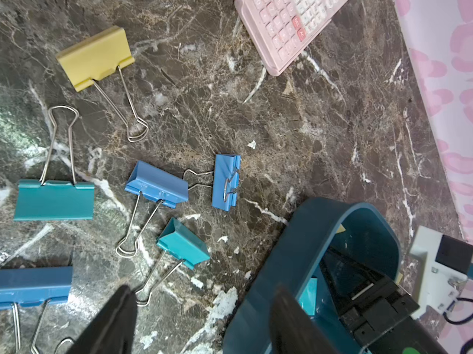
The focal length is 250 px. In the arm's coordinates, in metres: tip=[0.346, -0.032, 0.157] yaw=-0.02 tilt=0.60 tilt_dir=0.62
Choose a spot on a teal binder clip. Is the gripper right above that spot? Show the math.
Teal binder clip: pixel (48, 199)
Where the gripper would land: (123, 200)
Offset right in the picture ≈ -0.055 m
Offset up in the picture ≈ 0.011 m
Picture right, in the arm's axes = (cos(yaw), sin(yaw)) = (cos(-0.02), sin(-0.02)) = (1.000, -0.020)
Picture up, in the arm's axes = (-sin(yaw), cos(yaw)) = (0.020, 1.000)
Move = offset right × picture right + offset up × picture up = -0.055 × (1.000, -0.020) + 0.011 × (0.020, 1.000) = (-0.055, 0.012) m
New position = tip + move = (0.346, -0.032) + (-0.055, 0.012) = (0.291, -0.020) m
Distance to move = √((-0.055)² + 0.012²) = 0.056 m
Lined up (within 0.02 m)? 0.056 ≥ 0.02, so no
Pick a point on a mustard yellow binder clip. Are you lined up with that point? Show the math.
Mustard yellow binder clip: pixel (100, 55)
Where the gripper would land: (123, 200)
Offset right in the picture ≈ -0.015 m
Offset up in the picture ≈ 0.109 m
Picture right, in the arm's axes = (cos(yaw), sin(yaw)) = (cos(-0.02), sin(-0.02)) = (1.000, -0.020)
Picture up, in the arm's axes = (-sin(yaw), cos(yaw)) = (0.020, 1.000)
Move = offset right × picture right + offset up × picture up = -0.015 × (1.000, -0.020) + 0.109 × (0.020, 1.000) = (-0.013, 0.109) m
New position = tip + move = (0.346, -0.032) + (-0.013, 0.109) = (0.333, 0.077) m
Distance to move = √((-0.013)² + 0.109²) = 0.110 m
Lined up (within 0.02 m)? 0.110 ≥ 0.02, so no
